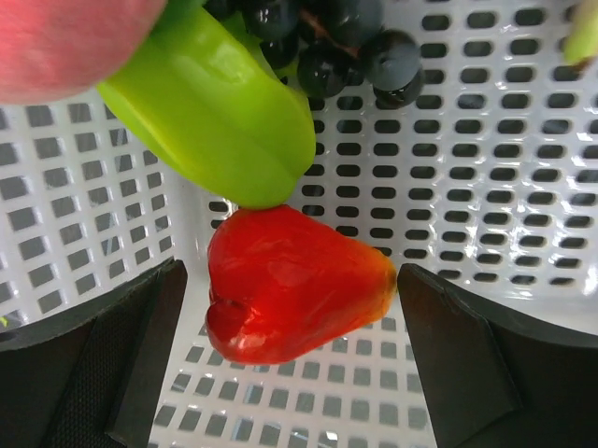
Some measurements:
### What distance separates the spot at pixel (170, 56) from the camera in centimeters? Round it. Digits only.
10

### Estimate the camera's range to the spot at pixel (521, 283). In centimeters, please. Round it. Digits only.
16

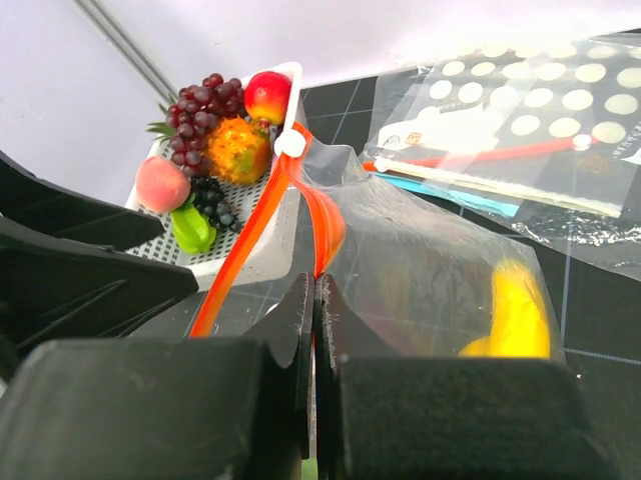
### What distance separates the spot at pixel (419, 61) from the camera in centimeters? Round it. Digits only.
58

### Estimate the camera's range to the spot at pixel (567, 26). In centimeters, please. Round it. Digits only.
50

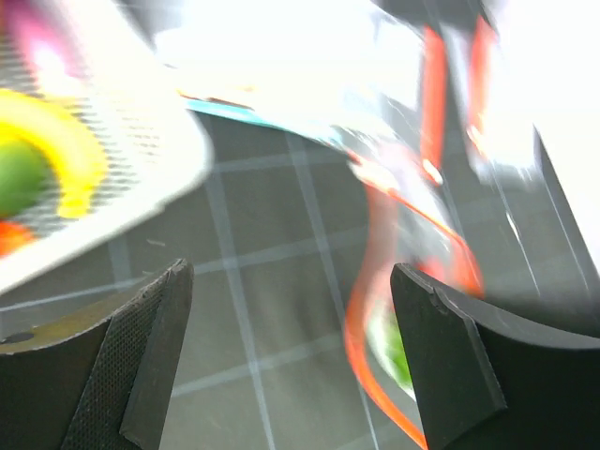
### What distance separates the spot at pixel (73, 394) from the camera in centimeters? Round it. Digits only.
7

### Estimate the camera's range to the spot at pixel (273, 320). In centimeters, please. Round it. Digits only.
39

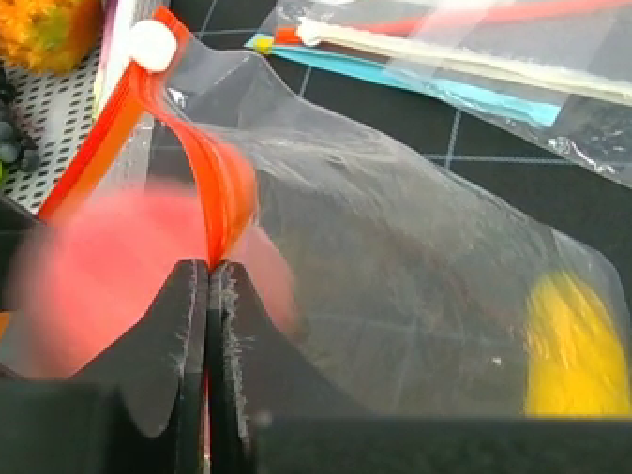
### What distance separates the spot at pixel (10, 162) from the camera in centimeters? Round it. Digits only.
53

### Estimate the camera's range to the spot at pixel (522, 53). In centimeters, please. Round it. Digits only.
45

